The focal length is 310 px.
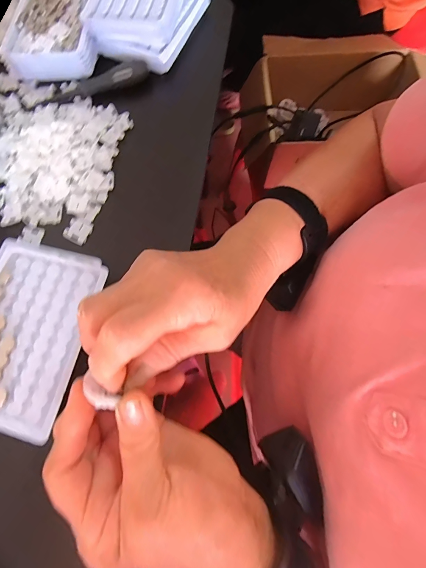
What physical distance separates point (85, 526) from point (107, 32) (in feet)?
1.369

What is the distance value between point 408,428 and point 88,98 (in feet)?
1.305

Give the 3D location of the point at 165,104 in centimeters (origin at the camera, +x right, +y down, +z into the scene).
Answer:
(-5.8, -22.0, 34.2)

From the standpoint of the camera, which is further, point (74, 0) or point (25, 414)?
point (74, 0)

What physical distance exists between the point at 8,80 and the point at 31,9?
3.40 inches

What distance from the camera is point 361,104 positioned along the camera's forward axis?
63.7 cm

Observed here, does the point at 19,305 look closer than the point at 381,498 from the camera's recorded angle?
No

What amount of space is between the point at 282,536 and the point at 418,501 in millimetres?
87

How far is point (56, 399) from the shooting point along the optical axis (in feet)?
0.795

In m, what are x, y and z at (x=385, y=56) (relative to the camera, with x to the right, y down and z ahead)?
(0.304, -0.408, 0.508)

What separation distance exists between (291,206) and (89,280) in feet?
0.592

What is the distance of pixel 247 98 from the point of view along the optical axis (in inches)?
23.78

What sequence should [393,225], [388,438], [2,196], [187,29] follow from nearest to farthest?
[388,438], [393,225], [2,196], [187,29]

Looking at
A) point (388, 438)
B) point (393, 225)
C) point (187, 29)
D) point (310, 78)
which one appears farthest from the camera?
point (310, 78)

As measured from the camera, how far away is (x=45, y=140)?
28.2 centimetres

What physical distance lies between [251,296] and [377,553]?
145 mm

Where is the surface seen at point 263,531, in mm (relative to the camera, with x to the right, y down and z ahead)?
(29, 146, 223)

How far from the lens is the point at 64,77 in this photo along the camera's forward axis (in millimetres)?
316

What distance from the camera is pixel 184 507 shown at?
0.188m

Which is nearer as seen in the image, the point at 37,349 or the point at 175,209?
the point at 37,349

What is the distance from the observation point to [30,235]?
0.283 meters

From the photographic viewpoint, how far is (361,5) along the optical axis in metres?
0.565

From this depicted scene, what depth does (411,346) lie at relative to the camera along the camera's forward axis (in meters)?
0.191
